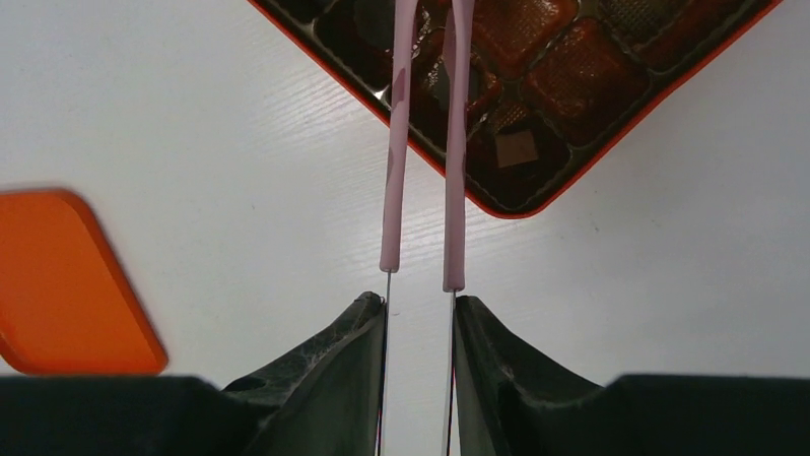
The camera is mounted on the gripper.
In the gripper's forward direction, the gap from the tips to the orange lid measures 11.3 cm.
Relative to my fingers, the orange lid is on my left.
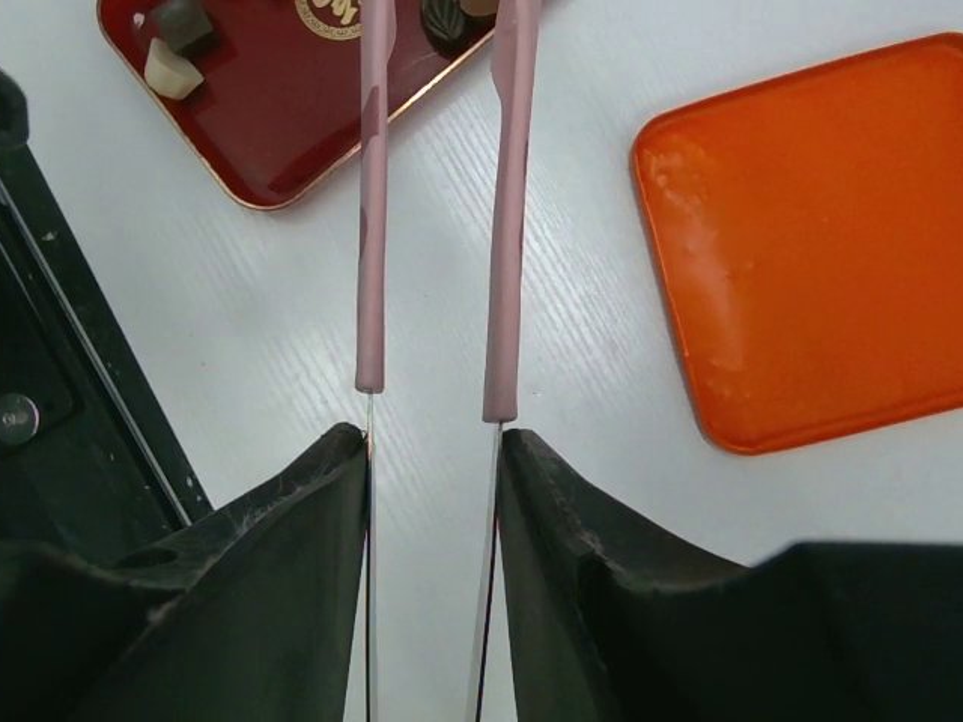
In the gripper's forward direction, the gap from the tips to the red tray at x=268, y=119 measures 25.7 cm.
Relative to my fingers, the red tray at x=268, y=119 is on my left.
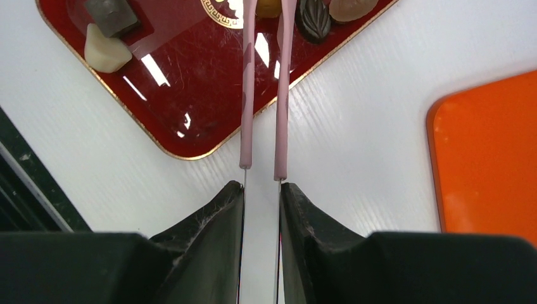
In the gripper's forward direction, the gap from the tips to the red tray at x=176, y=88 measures 9.5 cm.
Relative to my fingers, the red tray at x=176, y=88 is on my left.
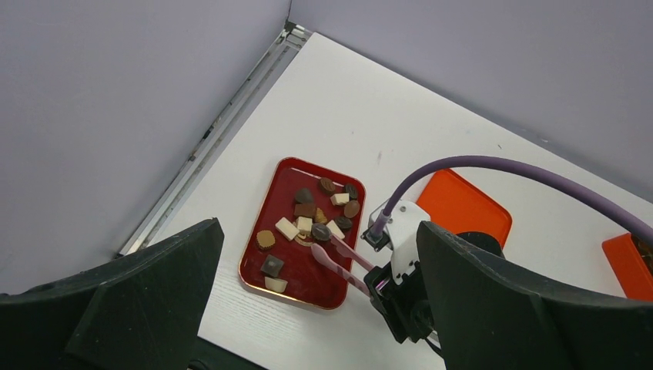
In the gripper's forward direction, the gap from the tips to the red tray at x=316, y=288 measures 12.6 cm.
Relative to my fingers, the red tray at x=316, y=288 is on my left.
